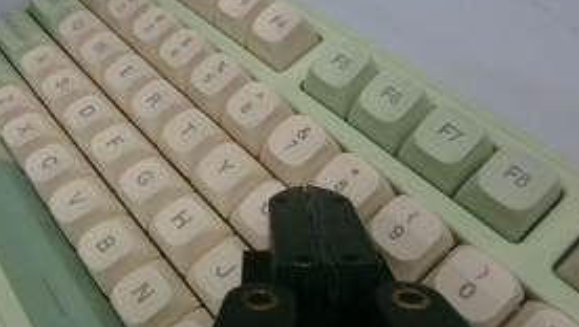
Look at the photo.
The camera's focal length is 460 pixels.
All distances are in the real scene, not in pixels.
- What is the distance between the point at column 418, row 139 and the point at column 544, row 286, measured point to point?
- Roughly 0.045 m.
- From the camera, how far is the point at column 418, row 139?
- Roughly 0.120 m.
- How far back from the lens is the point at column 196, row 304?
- Roughly 0.110 m.
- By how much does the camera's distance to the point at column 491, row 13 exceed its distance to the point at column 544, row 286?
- Roughly 0.097 m.
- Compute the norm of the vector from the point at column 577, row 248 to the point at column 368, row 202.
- Roughly 0.047 m.
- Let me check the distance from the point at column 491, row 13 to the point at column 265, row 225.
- Roughly 0.147 m.
